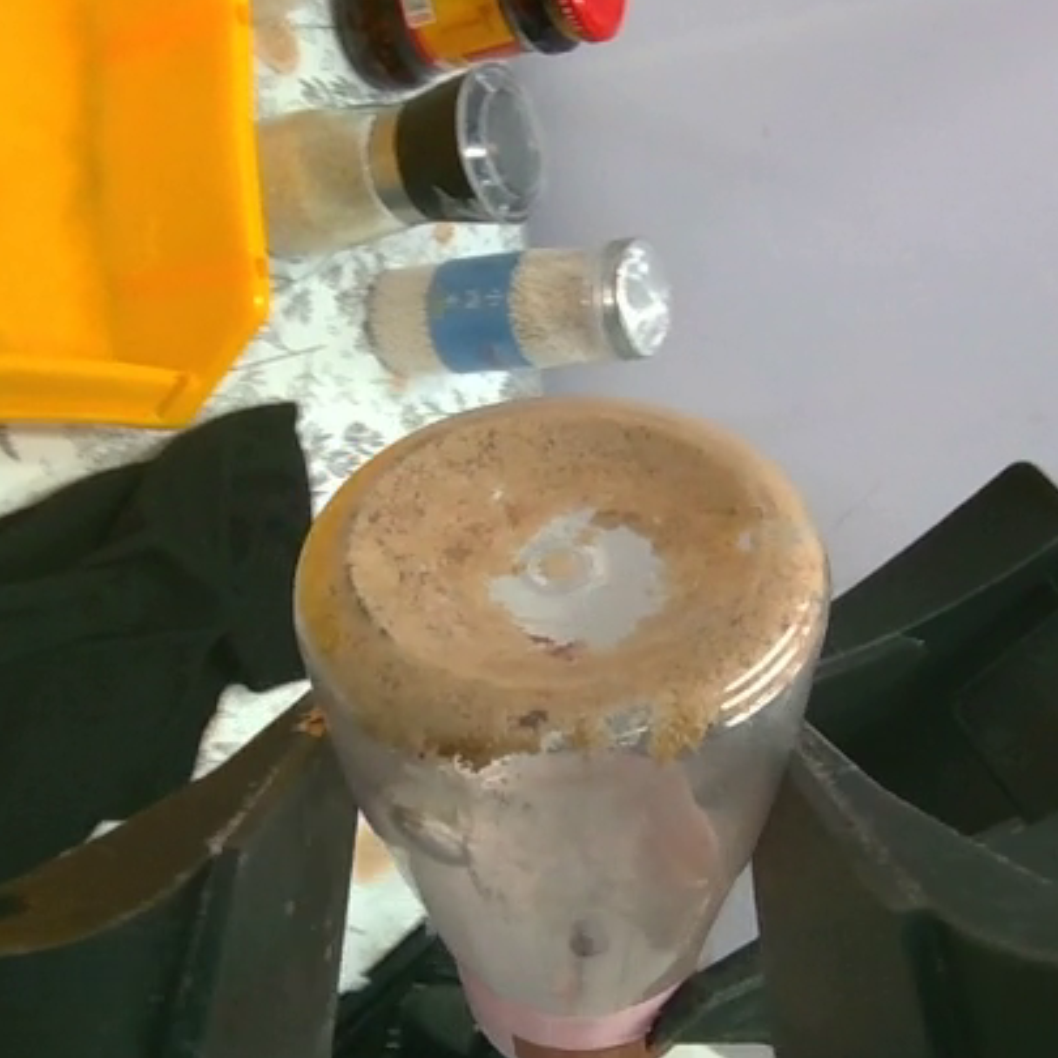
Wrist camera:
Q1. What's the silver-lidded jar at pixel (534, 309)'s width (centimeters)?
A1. ~5.4 cm

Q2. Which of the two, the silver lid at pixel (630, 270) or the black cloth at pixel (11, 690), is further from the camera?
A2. The silver lid

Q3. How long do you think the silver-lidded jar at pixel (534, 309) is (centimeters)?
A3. ~16.0 cm

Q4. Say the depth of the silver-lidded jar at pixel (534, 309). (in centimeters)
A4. ~49.6 cm

